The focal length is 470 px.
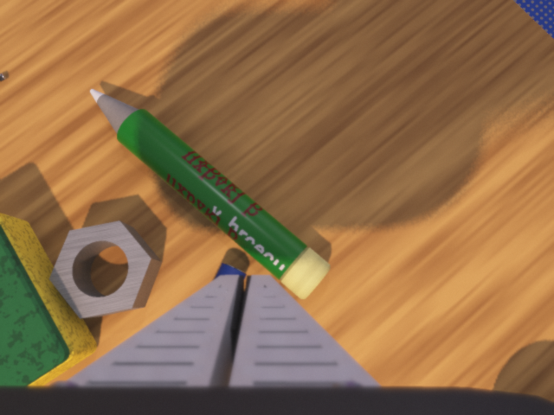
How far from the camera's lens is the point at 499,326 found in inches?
7.15

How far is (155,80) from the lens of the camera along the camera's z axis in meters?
0.202

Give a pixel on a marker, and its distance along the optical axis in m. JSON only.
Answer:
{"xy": [215, 196], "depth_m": 0.174}

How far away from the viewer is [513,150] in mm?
195

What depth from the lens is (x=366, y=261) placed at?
0.187 meters

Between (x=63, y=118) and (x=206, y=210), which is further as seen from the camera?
(x=63, y=118)

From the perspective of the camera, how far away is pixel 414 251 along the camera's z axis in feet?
0.614

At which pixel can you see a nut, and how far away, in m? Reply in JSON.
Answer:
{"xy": [80, 263], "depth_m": 0.176}

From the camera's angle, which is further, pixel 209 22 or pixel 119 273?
pixel 209 22

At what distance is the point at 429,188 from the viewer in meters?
0.192

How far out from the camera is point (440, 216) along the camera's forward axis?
0.623 ft

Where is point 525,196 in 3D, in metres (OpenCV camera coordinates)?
(0.101, -0.004, 0.191)

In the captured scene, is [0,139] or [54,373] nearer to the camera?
[54,373]

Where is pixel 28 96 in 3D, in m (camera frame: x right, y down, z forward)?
(-0.106, -0.047, 0.200)

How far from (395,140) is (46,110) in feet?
0.484

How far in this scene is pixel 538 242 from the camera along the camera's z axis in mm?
188

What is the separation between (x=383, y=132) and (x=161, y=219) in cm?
9.9

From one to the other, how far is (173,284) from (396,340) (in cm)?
8.9
